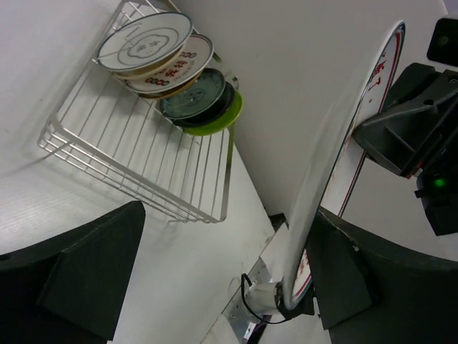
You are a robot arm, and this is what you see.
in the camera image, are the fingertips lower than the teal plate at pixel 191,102 Yes.
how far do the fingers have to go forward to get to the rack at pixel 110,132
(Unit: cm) Around 27.6 cm to go.
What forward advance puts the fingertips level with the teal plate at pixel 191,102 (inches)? About 15.1 in along the axis.
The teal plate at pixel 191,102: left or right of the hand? Left, judging by the image.
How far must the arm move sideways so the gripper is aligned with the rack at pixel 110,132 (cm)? 19.9 cm left, roughly.
